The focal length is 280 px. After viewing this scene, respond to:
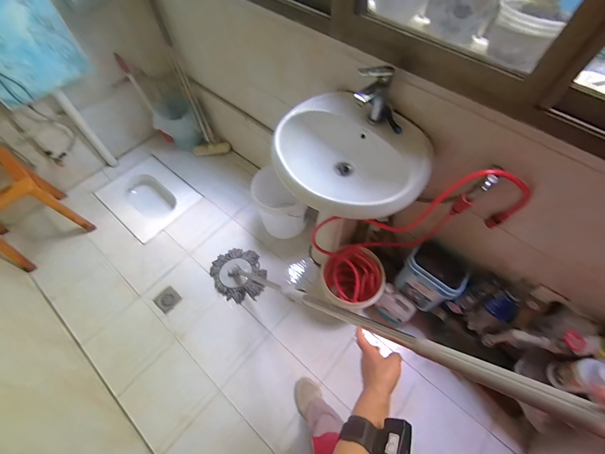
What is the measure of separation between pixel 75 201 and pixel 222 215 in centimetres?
80.3

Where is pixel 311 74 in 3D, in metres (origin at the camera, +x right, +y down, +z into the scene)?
(0.033, -0.556, 1.031)

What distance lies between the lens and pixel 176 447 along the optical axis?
1.03 m

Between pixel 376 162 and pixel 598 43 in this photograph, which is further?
pixel 376 162

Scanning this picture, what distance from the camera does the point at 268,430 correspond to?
1.06m

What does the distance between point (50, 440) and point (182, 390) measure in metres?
0.47

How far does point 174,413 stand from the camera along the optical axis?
1.10 meters

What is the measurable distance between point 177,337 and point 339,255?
80.1cm

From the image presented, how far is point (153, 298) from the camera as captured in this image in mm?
1325

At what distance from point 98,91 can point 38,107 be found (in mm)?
286

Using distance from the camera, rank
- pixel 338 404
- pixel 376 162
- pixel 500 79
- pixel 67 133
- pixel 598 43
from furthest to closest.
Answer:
1. pixel 67 133
2. pixel 338 404
3. pixel 376 162
4. pixel 500 79
5. pixel 598 43

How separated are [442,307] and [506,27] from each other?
35.63 inches

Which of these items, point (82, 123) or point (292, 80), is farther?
point (82, 123)

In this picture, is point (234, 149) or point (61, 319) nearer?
point (61, 319)

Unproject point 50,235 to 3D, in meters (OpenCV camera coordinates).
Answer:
(-1.267, 0.044, 1.423)

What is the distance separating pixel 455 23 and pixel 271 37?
630 millimetres

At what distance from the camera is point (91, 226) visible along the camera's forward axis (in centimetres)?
146.7

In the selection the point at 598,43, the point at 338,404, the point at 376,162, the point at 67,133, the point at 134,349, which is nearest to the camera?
the point at 598,43

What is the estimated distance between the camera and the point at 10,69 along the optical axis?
3.614ft

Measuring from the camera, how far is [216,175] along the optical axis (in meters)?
1.69

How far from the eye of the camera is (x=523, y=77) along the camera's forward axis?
607mm

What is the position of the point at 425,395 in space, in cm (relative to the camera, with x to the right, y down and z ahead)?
(47.5, 65.2, 109.6)

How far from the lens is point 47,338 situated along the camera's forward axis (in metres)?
1.06
